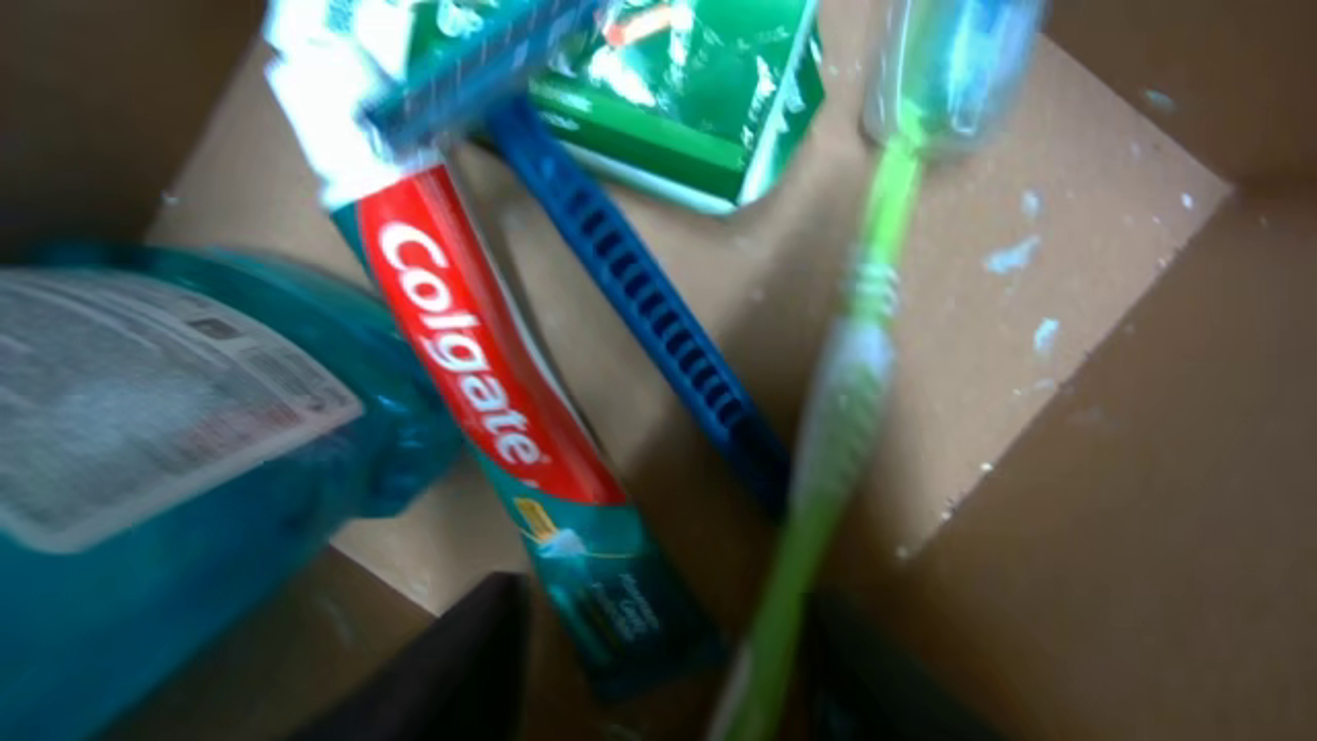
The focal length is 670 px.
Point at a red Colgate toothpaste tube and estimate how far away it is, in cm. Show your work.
Pixel: (643, 630)
Opposite edges: (318, 52), (664, 677)
Span in the image = √((664 - 318)² + (677 - 52)²) = 714 px
Real span ≈ 12.9 cm
Depth = focal length · real span / span in the image = 670 · 12.9 / 714 = 12.1 cm
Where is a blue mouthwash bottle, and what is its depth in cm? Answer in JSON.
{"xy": [227, 420], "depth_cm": 8.3}
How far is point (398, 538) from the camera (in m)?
0.15
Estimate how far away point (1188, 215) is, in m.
0.14
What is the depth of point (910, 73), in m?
0.13
